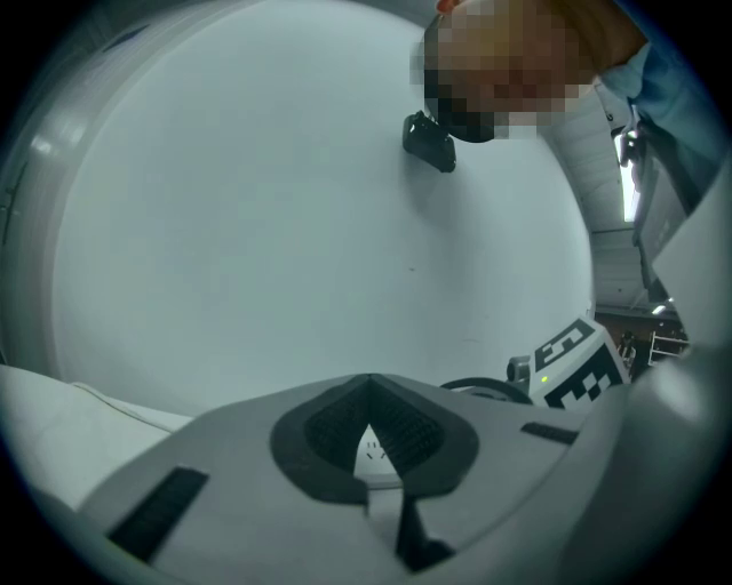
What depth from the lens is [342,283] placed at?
20.8cm

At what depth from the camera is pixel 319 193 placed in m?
0.183

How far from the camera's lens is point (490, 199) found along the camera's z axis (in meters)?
0.266

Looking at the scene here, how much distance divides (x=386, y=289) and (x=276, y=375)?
0.606ft

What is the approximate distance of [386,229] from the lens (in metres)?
0.214

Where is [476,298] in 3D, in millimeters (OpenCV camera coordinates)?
(195, 13, 281)

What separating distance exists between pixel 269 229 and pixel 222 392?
226 mm

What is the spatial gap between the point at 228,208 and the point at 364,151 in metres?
0.182

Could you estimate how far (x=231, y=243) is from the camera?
160mm

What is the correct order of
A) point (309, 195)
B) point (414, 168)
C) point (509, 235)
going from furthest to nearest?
point (509, 235), point (414, 168), point (309, 195)

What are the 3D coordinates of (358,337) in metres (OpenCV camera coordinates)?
(-0.012, 0.062, 0.226)

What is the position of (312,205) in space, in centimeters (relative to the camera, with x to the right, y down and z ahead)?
(-6.4, -10.1, 18.3)

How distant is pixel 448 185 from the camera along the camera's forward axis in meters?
0.236

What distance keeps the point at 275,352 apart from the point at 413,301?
19.7 centimetres

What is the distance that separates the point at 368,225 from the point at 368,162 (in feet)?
0.286

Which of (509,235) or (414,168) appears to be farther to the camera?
(509,235)

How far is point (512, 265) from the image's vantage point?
12.03 inches

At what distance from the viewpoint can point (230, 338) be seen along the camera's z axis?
174 millimetres

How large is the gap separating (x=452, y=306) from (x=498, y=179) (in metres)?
0.294

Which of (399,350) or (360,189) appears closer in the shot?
(360,189)

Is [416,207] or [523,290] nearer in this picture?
[416,207]

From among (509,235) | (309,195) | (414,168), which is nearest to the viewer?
(309,195)

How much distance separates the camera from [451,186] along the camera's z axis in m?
0.237
